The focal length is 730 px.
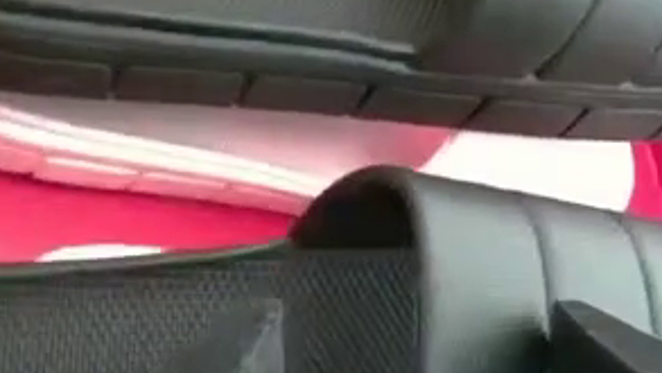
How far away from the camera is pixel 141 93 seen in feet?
0.49

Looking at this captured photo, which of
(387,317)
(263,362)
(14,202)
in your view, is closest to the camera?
(263,362)

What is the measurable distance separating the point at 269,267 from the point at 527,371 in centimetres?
4.6

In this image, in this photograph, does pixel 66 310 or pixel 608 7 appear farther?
pixel 608 7

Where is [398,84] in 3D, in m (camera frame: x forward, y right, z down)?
(0.156, 0.014, -0.021)

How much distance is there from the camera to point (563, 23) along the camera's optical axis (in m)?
0.14

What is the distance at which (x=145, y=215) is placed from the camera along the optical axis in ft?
0.64

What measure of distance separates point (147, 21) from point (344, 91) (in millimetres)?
43

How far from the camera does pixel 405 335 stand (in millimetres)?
107

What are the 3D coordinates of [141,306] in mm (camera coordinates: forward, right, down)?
(124, -32, 20)

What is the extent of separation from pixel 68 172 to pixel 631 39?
130mm

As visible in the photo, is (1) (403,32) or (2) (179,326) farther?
(1) (403,32)

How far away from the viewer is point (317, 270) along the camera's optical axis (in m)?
0.12

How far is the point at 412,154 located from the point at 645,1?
0.07 metres

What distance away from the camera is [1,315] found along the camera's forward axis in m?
0.12

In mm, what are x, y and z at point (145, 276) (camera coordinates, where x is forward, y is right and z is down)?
(127, -32, 16)

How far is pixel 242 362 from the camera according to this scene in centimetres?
8.1

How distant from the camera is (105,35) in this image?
5.37 inches

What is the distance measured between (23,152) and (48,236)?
25mm

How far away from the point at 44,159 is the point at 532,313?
0.12 meters

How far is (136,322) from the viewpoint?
123mm

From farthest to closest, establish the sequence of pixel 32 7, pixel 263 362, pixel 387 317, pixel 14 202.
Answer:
pixel 14 202
pixel 32 7
pixel 387 317
pixel 263 362

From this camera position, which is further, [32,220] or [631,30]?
[32,220]
